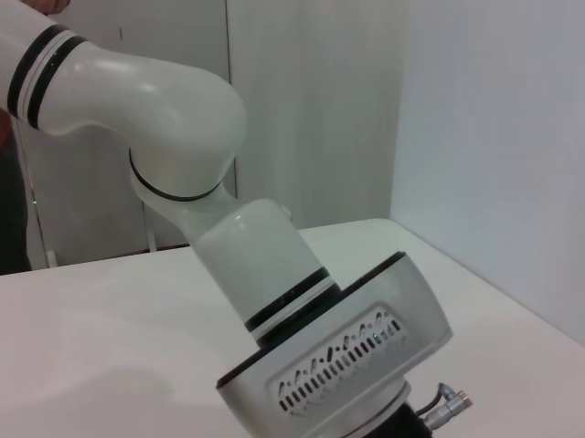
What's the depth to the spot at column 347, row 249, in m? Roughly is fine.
0.76 m
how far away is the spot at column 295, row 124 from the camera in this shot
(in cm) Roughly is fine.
154 cm
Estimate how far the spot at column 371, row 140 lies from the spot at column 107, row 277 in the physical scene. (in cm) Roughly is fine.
69 cm
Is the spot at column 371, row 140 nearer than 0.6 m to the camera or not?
nope
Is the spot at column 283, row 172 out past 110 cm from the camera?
yep
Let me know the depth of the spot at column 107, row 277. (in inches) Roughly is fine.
27 in
